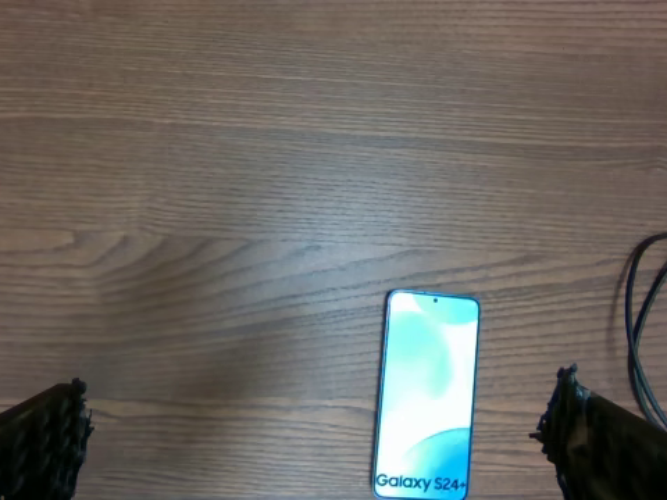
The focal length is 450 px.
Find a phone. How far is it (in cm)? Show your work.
Location: (432, 320)
Opposite edges: (380, 393), (473, 399)
Apparent size = sqrt((473 - 380)^2 + (399 - 393)^2) = 93 px
Actual size: about 7.4 cm
Depth = focal length * actual size / apparent size = 450 * 7.4 / 93 = 35.8 cm
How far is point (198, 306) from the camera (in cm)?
34.3
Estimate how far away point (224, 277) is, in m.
0.347
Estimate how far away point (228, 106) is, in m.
0.358
